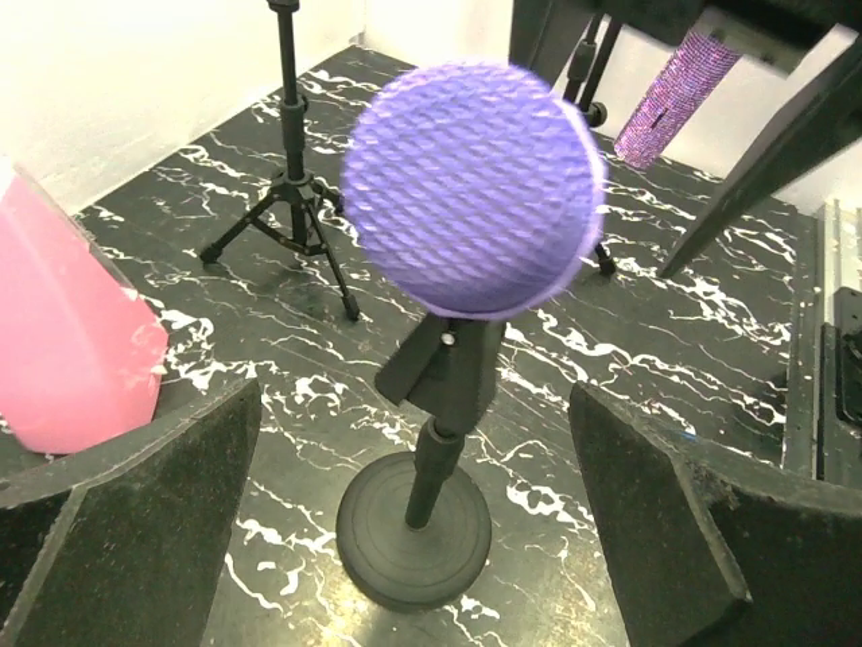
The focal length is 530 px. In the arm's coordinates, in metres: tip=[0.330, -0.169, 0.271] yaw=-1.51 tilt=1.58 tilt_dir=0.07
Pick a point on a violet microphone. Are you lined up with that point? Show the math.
Violet microphone: pixel (474, 174)
Spot straight below the gripper: (414, 392)
Offset right in the picture ≈ 0.001 m
Offset up in the picture ≈ -0.012 m (measured in the arm's xy plane; from this camera angle, the point appears above the landing spot)
Picture right, in the arm's axes = (cos(yaw), sin(yaw)) = (cos(-1.51), sin(-1.51)) = (0.061, -0.998)
Picture up, in the arm's axes = (-sin(yaw), cos(yaw)) = (0.998, 0.061)
Move = offset right · picture right + offset up · picture up = 0.001 · (0.061, -0.998) + (-0.012) · (0.998, 0.061) = (-0.012, -0.002) m
Target = tip + move = (0.330, -0.169) + (-0.012, -0.002) = (0.318, -0.171) m
Length of the move = √((-0.012)² + (-0.002)²) = 0.012 m
Lined up (within 0.02 m)? 0.012 < 0.02, so yes
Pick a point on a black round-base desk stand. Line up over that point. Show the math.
Black round-base desk stand: pixel (414, 518)
Spot straight below the gripper: (414, 392)
Offset right in the picture ≈ 0.019 m
Offset up in the picture ≈ 0.046 m (measured in the arm's xy plane; from this camera angle, the point appears below the landing spot)
Picture right, in the arm's axes = (cos(yaw), sin(yaw)) = (cos(-1.51), sin(-1.51)) = (0.061, -0.998)
Picture up, in the arm's axes = (-sin(yaw), cos(yaw)) = (0.998, 0.061)
Move = offset right · picture right + offset up · picture up = 0.019 · (0.061, -0.998) + 0.046 · (0.998, 0.061) = (0.047, -0.016) m
Target = tip + move = (0.330, -0.169) + (0.047, -0.016) = (0.377, -0.185) m
Length of the move = √(0.047² + (-0.016)²) = 0.050 m
Lined up before the move (within 0.02 m)? 0.050 ≥ 0.02, so no
